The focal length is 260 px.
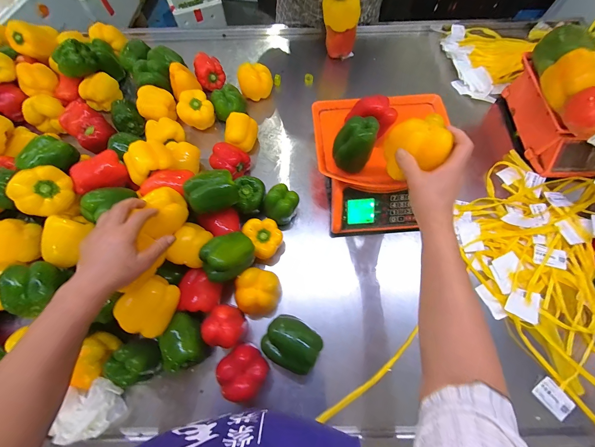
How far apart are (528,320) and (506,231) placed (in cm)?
19.3

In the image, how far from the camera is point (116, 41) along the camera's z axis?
775 millimetres

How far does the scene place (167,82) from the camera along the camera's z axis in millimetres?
717

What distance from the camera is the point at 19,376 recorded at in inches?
11.09

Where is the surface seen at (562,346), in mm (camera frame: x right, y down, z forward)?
(526, 243, 509)

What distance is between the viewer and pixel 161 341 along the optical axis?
1.513ft

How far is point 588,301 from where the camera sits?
21.15 inches

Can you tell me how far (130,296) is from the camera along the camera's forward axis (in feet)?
1.394

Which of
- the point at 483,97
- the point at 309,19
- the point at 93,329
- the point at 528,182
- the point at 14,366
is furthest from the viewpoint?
the point at 309,19

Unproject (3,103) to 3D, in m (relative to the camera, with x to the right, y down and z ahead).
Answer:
(-0.788, -0.320, 0.688)

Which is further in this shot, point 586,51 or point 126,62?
point 126,62

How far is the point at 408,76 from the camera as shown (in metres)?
0.886

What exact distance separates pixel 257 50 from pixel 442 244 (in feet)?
2.626

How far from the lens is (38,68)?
0.695 meters

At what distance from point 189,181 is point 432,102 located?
561 mm

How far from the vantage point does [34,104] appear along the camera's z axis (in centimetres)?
64.6

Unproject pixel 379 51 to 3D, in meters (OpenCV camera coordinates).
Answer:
(0.285, -0.593, 0.886)

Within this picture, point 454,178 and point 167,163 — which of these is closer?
point 454,178

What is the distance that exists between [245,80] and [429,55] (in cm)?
61.3

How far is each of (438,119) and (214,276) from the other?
0.440 metres

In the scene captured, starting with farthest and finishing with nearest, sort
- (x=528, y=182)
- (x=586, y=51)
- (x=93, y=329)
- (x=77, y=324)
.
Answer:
(x=528, y=182) > (x=586, y=51) > (x=93, y=329) > (x=77, y=324)

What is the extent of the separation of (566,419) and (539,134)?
618 mm

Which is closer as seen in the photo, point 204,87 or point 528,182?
point 528,182
